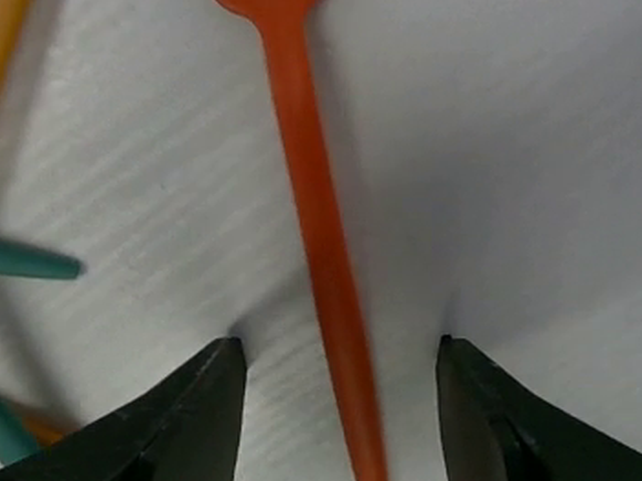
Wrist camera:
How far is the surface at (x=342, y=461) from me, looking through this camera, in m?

0.160m or so.

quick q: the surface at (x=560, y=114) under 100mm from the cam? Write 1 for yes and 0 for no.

0

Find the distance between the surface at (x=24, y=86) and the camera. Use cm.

It's 12.8cm away.

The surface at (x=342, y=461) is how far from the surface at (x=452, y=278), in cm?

It comes to 5.0cm.

